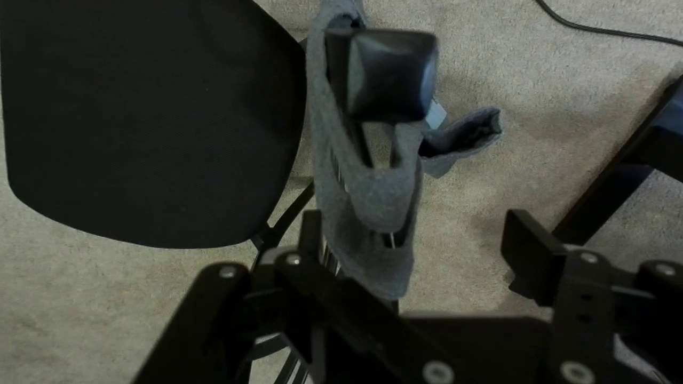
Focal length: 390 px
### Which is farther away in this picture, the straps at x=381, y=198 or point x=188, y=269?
point x=188, y=269

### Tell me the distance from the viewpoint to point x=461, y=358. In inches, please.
3.2 in or so.

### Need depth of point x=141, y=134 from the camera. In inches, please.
22.2 in or so.

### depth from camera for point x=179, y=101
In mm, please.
Looks like 543 mm.

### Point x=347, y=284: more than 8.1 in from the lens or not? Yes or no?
no

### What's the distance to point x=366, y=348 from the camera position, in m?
Roughly 0.078 m.

